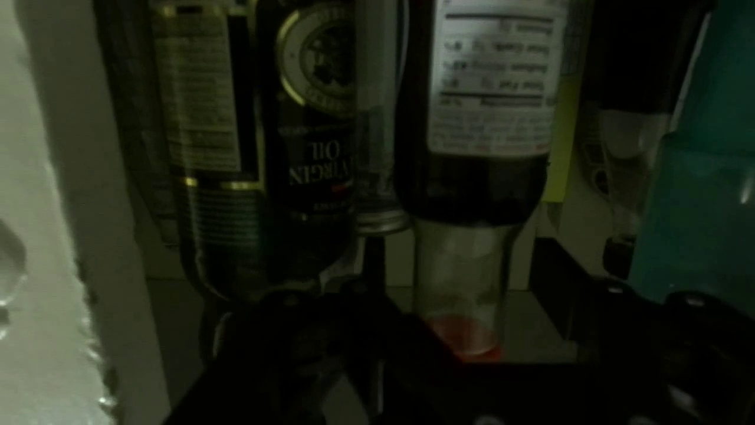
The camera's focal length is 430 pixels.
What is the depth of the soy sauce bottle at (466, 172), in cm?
12.8
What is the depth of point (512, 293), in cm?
48.3
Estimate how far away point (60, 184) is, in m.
0.088
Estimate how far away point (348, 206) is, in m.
0.155
